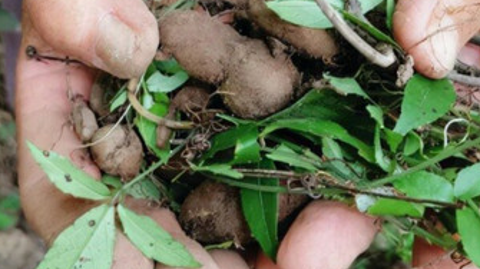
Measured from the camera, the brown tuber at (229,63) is 32.6 cm away.
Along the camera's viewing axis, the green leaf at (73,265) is 30.1 cm out.
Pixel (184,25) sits 32.7 cm from the camera.
